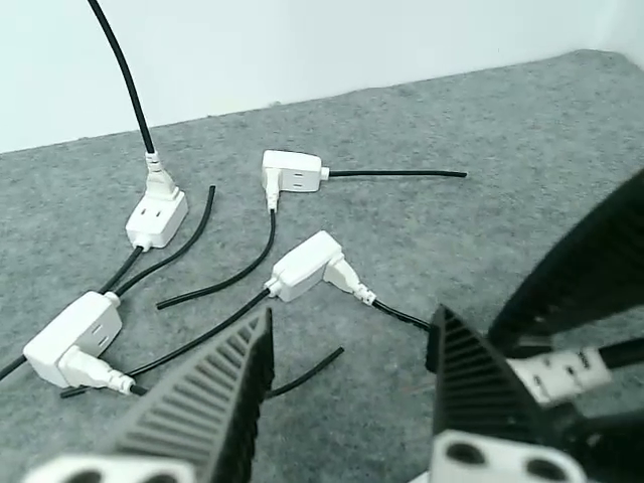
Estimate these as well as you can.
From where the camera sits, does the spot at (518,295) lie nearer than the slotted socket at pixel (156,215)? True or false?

true

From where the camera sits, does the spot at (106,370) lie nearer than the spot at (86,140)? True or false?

true

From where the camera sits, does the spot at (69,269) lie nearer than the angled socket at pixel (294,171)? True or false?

true

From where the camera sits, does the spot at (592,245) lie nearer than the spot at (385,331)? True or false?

true

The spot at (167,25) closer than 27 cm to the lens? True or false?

false

